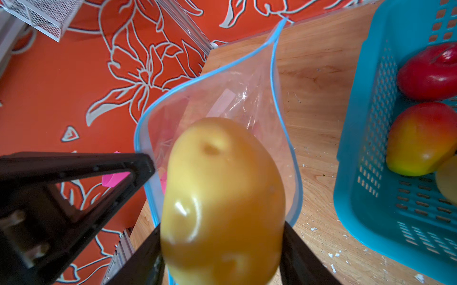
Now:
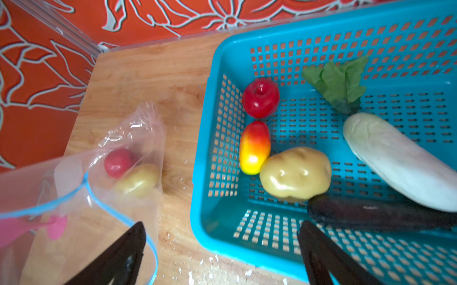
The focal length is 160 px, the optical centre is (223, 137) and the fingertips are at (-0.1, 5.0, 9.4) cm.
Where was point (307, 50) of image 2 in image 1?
out of view
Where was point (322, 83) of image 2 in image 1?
out of view
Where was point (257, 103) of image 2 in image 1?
[437, 76]
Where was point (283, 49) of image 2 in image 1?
out of view
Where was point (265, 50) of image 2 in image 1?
out of view
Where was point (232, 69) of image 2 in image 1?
[395, 34]
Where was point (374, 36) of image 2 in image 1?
out of view
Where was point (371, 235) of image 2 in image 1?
out of view
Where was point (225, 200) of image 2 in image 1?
[368, 197]
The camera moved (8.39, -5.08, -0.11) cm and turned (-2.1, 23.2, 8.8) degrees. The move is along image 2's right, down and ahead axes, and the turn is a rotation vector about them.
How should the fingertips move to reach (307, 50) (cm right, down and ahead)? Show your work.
In image 1: out of view, so can't triangulate
Depth by eye ≈ 22.1 cm
Right of the camera ≈ 11.7 cm
Down from the camera ≈ -11.3 cm
From the fingertips = (right, down, depth) - fingertips = (11.7, -11.3, 22.1) - (-0.1, 5.0, 9.4) = (11.8, -16.3, 12.7) cm
Would the fingertips close on that exact spot? no
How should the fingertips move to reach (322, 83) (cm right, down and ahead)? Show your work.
In image 1: out of view, so can't triangulate
Depth by eye ≈ 23.8 cm
Right of the camera ≈ 14.8 cm
Down from the camera ≈ -7.5 cm
From the fingertips = (right, down, depth) - fingertips = (14.8, -7.5, 23.8) - (-0.1, 5.0, 9.4) = (14.9, -12.5, 14.4) cm
Would the fingertips close on that exact spot? no
